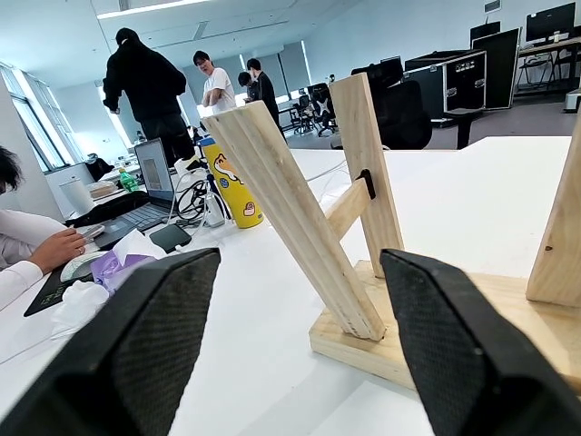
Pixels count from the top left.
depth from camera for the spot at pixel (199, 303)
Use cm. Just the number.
8.3

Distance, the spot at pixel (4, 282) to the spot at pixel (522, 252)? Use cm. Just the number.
99.5

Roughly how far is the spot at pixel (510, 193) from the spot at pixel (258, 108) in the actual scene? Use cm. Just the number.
48.3

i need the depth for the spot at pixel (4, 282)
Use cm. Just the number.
62.9

